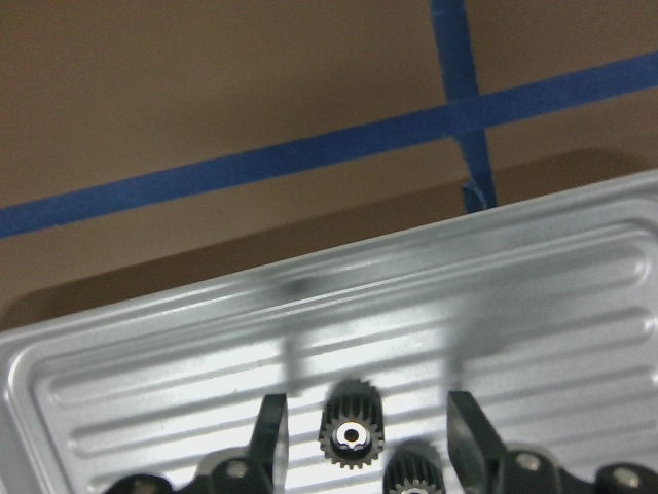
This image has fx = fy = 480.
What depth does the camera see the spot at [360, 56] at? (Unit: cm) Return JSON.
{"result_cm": 14.6}
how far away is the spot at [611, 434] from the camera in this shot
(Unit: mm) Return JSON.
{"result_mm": 161}
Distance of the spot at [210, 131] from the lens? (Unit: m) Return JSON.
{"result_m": 0.153}
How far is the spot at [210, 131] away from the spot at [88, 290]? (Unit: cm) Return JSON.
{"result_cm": 7.0}
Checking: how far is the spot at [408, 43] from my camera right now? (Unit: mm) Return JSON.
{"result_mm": 145}
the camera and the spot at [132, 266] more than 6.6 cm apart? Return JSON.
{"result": true}
